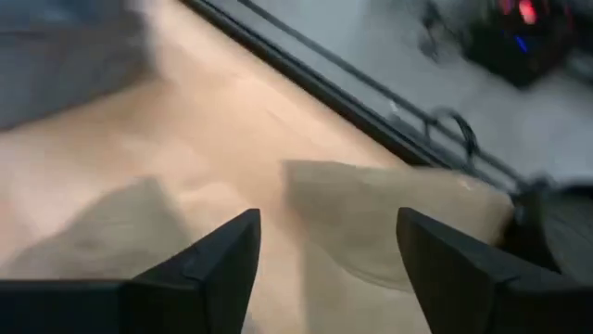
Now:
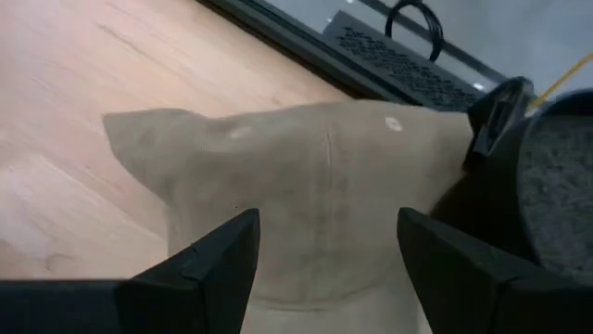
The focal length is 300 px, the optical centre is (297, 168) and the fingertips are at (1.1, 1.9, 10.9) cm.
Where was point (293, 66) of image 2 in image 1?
[366, 138]
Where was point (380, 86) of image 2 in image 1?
[426, 156]
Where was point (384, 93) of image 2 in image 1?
[429, 161]
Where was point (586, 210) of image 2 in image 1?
out of view
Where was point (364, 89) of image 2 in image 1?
[415, 157]
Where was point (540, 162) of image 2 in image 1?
[558, 218]
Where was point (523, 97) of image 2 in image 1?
[548, 189]
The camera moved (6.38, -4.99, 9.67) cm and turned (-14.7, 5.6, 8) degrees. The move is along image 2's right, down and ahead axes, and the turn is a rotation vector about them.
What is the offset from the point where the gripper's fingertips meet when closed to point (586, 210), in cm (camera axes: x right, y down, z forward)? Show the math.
In image 1: out of view, so can't triangulate
Depth by eye ~ 12.2 cm
Right of the camera = (x - centre x) * depth / focal length = (586 - 297) * 12.2 / 300 = 11.8 cm
Down from the camera = (y - centre y) * depth / focal length = (210 - 168) * 12.2 / 300 = 1.7 cm
Offset = (right, down, depth) - fingertips = (11.8, 1.7, 12.2) - (1.1, 1.9, 10.9) = (10.7, -0.2, 1.3) cm
Between the fingers? no
